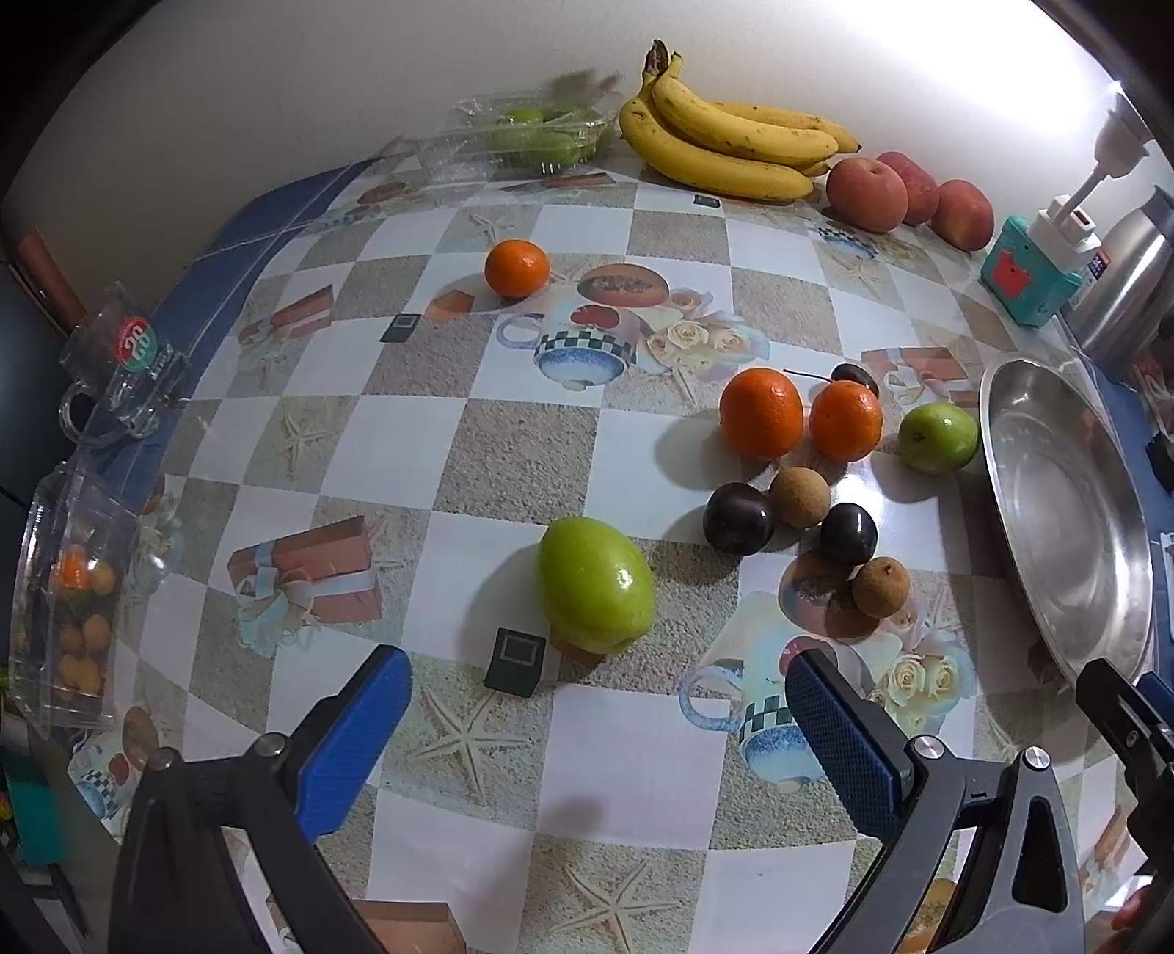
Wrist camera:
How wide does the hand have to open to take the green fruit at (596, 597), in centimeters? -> 3.8 centimeters
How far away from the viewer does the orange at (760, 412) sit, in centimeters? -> 16.7 centimeters
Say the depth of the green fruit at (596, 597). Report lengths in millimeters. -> 140 millimeters
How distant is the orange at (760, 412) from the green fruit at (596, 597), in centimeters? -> 9.7 centimeters
